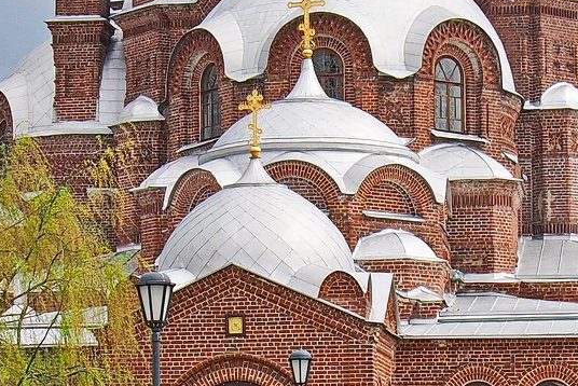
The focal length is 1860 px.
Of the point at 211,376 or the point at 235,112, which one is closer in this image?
the point at 211,376

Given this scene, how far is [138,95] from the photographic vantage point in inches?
1593

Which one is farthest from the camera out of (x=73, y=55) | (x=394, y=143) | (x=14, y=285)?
(x=73, y=55)

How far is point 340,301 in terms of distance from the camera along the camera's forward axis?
2993 centimetres

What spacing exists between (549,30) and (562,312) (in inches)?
366

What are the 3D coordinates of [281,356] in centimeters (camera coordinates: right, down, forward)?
(-11, 254, 2893)

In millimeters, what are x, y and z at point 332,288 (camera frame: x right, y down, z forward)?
(702, 1535, 29909)

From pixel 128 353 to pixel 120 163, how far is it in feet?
11.0

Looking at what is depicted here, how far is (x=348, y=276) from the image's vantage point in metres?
29.9

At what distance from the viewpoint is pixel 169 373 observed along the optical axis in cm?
2926

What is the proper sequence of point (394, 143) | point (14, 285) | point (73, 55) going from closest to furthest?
point (14, 285) → point (394, 143) → point (73, 55)

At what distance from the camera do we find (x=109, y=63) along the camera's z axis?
138ft

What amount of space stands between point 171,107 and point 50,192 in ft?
36.6

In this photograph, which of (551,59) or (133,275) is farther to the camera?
(551,59)

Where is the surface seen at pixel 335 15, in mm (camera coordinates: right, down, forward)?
(912, -3443, 36307)

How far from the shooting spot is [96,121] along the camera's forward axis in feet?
135

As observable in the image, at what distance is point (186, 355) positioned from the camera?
2917 cm

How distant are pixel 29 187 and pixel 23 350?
2.91 metres

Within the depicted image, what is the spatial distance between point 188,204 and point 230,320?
5327 mm

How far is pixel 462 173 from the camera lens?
3562 centimetres

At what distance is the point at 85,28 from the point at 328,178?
35.6ft

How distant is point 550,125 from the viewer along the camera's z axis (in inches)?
1540

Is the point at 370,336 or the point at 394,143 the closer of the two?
the point at 370,336
